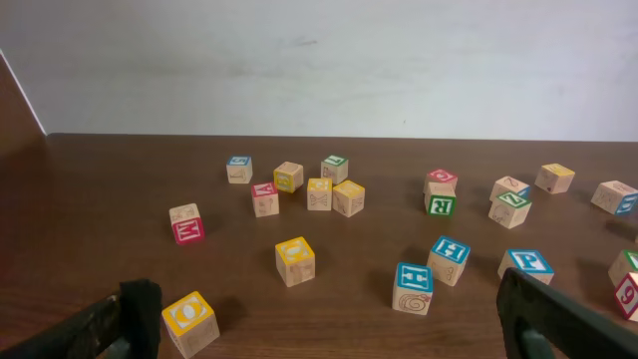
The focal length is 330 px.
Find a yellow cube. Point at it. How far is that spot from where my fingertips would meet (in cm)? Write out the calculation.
Where the fingertips would meet: at (316, 294), depth ≈ 9.5 cm
Yellow cube: at (289, 173), depth ≈ 44.1 cm
Ahead = object depth − fingertip depth = 44.1 − 9.5 = 34.6 cm
Right of the fingertips ≈ -4.0 cm
Down from the fingertips ≈ -4.3 cm
Distance = √(ahead² + right² + down²) = √(34.6² + (-4.0)² + (-4.3)²) = 35.1 cm
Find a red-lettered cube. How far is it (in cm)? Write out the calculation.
Pixel: (186, 224)
Edges: (182, 205), (191, 241)
Span in pixels = √((191 − 182)² + (241 − 205)²) = 37 px
Actual span ≈ 4.2 cm
Depth = focal length × actual span / span in pixels = 330 × 4.2 / 37 = 37.5 cm
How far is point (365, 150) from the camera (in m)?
0.574
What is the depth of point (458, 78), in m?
0.562
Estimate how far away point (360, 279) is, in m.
0.319
